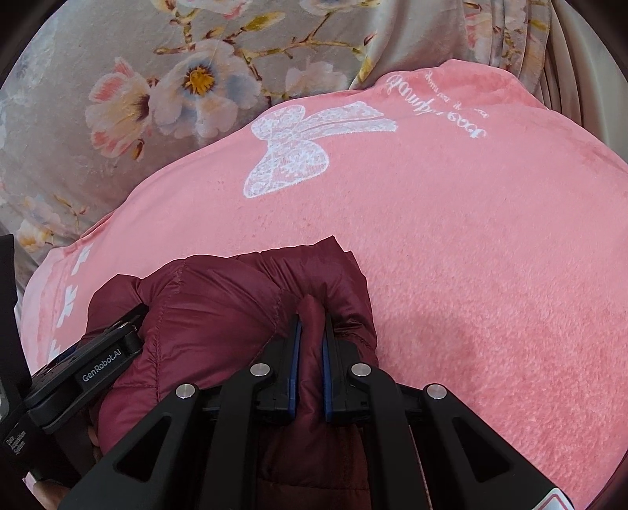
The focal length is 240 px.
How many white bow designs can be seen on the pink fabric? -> There is one white bow design on it.
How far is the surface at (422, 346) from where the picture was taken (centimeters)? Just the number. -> 10.8
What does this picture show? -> A black gripper is holding a puffy maroon quilted item over a pink covering with white printing, with floral fabric behind it.
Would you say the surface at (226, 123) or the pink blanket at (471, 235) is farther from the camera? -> surface at (226, 123)
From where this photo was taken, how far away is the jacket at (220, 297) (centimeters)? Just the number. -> 12.1
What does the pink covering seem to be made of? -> It seems to be made of a soft, plush fabric.
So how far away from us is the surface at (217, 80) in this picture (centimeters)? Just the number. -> 32.6
